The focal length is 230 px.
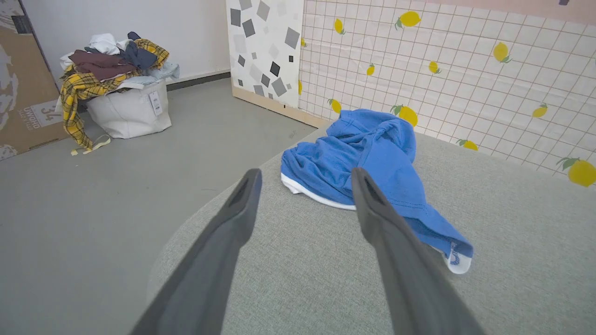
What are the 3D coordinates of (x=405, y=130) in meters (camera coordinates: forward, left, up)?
(0.330, -0.159, 0.040)

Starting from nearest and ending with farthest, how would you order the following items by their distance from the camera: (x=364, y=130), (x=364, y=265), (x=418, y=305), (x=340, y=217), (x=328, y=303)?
(x=418, y=305) → (x=328, y=303) → (x=364, y=265) → (x=340, y=217) → (x=364, y=130)

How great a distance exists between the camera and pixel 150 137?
1.150 metres

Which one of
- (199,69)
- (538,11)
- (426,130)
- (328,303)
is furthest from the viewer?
(199,69)

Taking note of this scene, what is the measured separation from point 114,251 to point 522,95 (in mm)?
1354

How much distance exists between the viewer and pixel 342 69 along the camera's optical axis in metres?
1.030

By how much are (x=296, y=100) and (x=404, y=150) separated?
1.005m

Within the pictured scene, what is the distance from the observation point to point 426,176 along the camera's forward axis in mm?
345

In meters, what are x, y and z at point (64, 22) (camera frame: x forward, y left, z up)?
(1.056, 1.156, 0.675)

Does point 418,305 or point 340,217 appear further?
point 340,217

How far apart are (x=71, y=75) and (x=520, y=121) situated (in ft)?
5.505

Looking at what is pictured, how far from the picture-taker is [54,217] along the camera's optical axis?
719 millimetres

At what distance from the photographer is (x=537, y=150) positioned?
735 millimetres

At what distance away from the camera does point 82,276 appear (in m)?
0.580

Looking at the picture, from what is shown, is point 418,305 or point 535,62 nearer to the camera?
point 418,305

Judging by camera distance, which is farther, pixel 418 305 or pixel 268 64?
pixel 268 64

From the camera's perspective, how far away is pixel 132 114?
1.041 m

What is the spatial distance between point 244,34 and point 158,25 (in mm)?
607

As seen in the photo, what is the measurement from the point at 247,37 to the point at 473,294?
1.403m

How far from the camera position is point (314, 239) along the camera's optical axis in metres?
0.254

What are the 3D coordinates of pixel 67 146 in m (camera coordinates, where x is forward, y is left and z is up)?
(1.041, 1.097, 0.055)

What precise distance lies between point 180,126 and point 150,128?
0.157m

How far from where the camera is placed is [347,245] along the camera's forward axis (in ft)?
0.807
